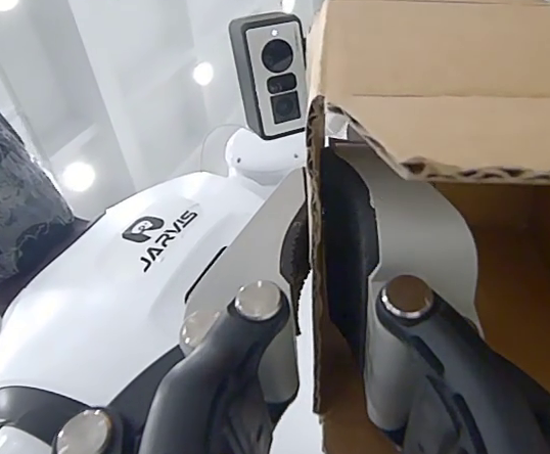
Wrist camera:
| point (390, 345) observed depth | 8.3 centimetres |
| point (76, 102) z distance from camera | 420.5 centimetres |
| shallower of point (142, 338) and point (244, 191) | point (142, 338) |
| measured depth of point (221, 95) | 520.6 centimetres |
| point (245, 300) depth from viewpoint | 9.1 centimetres |
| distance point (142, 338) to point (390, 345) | 35.1 centimetres |
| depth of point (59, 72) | 406.9 centimetres |
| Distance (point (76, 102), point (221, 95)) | 146.9 centimetres |
